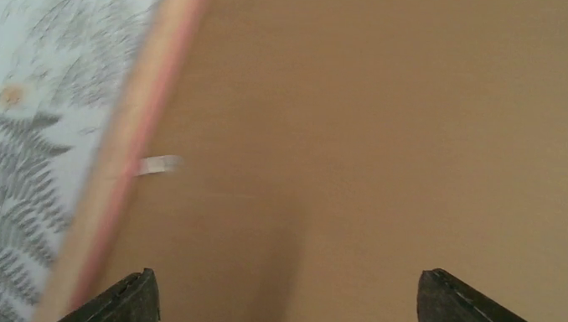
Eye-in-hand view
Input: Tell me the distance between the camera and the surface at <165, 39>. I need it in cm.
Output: 19.5
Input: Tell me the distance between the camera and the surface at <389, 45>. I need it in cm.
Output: 17.7
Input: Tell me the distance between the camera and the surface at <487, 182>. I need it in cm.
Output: 16.0
